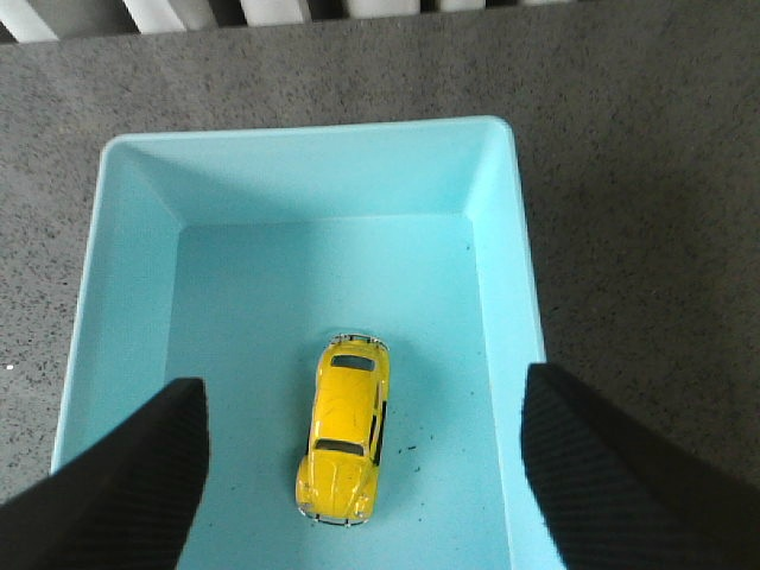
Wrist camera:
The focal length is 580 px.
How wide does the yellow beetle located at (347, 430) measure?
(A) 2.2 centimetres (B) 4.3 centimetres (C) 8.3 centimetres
B

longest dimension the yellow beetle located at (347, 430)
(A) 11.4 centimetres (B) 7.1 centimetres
A

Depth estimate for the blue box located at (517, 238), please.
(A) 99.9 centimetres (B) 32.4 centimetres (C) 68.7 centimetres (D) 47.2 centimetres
B

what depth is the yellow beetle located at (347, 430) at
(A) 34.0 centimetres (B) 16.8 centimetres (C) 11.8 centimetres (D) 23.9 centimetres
A

